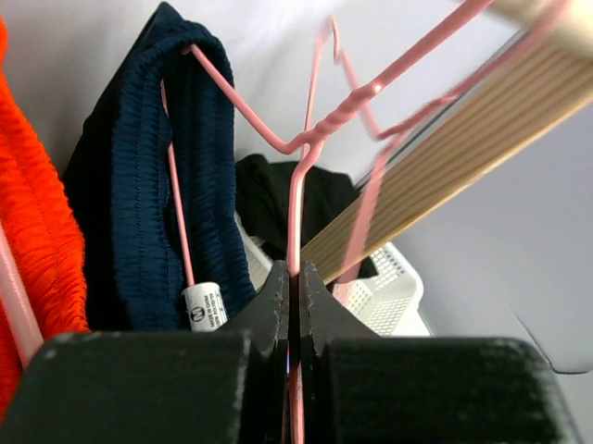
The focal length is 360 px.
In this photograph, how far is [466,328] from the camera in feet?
2.666

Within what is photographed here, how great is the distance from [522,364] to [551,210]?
0.760m

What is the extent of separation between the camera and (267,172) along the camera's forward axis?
0.560m

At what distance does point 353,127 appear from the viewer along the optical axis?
2.204 ft

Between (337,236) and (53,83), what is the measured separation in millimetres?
305

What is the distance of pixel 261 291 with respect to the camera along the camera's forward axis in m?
0.106

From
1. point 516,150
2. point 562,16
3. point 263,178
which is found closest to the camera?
point 562,16

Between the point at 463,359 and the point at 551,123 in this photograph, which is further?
the point at 551,123

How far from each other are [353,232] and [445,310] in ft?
2.020

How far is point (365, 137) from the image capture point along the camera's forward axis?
2.402 ft

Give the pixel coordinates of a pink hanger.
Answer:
(296, 204)

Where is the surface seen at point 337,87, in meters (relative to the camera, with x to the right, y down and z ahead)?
(0.058, -0.196, 0.528)

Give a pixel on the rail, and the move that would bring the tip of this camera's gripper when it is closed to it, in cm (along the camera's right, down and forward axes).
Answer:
(445,176), offset (10.9, -5.1, 11.3)

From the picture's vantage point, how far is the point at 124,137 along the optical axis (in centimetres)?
19.2

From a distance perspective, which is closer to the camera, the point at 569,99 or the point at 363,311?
the point at 569,99

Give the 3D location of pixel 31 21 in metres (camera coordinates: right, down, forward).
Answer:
(-0.210, -0.157, 0.284)

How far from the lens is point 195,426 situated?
0.029 meters

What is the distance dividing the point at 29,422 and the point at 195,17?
0.379m

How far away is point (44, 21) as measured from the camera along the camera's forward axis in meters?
0.288
